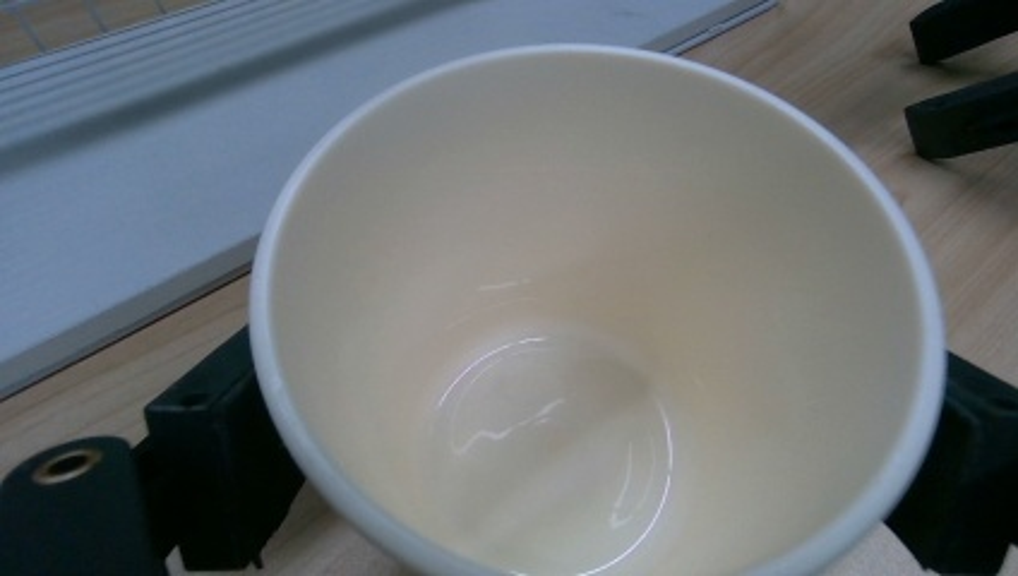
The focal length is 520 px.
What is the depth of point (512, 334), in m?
0.13
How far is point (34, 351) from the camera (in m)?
0.14
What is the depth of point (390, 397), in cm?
9.9
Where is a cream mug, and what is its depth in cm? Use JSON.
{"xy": [599, 330], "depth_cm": 12.6}
